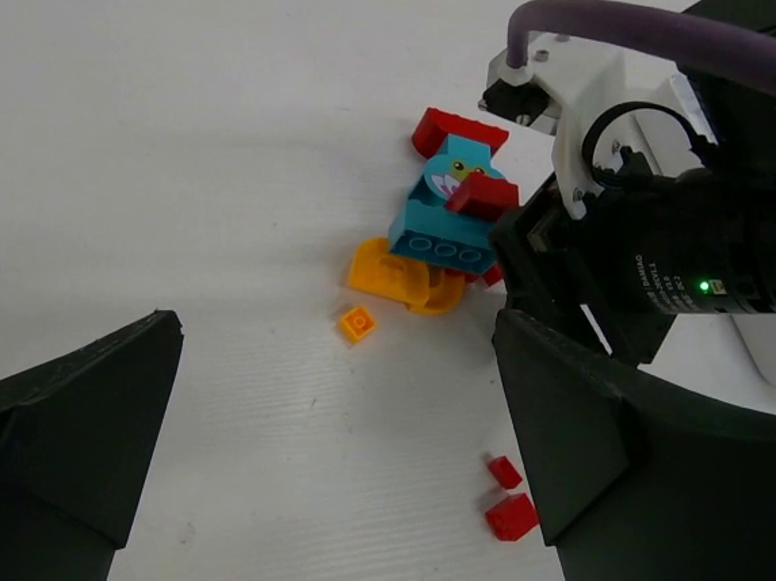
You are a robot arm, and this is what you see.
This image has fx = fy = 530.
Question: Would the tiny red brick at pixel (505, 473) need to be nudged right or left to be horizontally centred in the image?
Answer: left

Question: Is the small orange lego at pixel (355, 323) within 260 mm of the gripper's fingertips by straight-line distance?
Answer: yes

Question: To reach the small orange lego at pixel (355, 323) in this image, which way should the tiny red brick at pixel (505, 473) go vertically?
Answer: up

